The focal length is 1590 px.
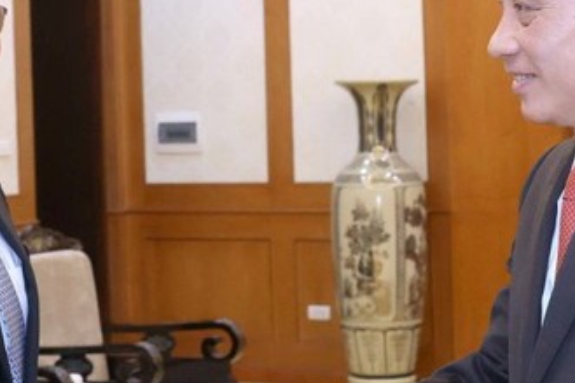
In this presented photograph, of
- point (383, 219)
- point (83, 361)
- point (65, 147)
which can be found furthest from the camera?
point (65, 147)

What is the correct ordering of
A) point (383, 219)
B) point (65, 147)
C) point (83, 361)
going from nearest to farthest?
point (83, 361) < point (383, 219) < point (65, 147)

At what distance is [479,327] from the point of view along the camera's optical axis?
8.33 m

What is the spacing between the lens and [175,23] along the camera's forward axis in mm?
9263

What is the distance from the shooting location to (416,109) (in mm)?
8647

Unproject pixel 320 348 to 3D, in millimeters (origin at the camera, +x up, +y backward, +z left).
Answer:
(-890, -8972, -188)

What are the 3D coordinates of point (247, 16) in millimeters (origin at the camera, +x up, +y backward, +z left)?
(993, -9043, 229)

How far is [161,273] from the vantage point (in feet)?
30.8

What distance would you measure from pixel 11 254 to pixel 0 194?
176mm

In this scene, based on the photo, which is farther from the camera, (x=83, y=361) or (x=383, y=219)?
(x=383, y=219)

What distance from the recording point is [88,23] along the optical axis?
9372mm

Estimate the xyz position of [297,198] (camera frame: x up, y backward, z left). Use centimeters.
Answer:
(-4, -896, -6)

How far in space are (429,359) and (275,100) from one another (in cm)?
168

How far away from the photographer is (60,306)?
662cm

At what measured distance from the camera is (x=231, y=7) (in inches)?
358

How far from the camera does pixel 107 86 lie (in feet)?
30.6

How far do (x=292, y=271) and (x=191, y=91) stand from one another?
1.21 metres

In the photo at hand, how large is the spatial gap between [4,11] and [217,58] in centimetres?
675

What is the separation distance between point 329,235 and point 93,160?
1547mm

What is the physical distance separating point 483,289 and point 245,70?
1.89 metres

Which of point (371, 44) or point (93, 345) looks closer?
point (93, 345)

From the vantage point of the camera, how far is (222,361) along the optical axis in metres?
6.90
